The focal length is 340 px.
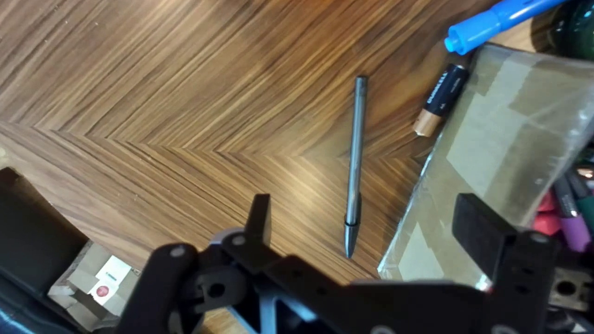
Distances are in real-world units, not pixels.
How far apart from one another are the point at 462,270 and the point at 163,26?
226mm

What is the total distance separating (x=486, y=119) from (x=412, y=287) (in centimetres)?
13.2

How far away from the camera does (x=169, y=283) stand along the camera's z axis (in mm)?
93

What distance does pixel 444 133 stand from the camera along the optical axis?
232 mm

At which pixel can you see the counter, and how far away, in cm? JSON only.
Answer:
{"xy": [162, 93], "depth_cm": 23.0}

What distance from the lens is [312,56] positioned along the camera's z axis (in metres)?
0.221

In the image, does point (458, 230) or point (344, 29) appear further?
point (344, 29)

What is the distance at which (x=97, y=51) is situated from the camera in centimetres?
21.9

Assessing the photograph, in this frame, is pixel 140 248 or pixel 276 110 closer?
pixel 276 110

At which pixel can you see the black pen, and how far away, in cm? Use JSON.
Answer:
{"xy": [355, 152], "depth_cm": 24.4}

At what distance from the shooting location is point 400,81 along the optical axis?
228mm

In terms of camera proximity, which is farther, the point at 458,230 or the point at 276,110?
the point at 276,110

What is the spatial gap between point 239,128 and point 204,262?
14.2cm

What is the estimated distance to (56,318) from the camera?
3.564 feet

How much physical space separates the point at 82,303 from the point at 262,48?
123.0 cm

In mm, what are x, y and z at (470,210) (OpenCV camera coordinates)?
(73, 17, 145)

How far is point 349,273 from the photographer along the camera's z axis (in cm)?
29.9

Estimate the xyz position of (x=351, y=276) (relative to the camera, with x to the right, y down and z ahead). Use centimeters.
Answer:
(4.6, 9.4, 30.0)

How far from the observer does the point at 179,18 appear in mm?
211
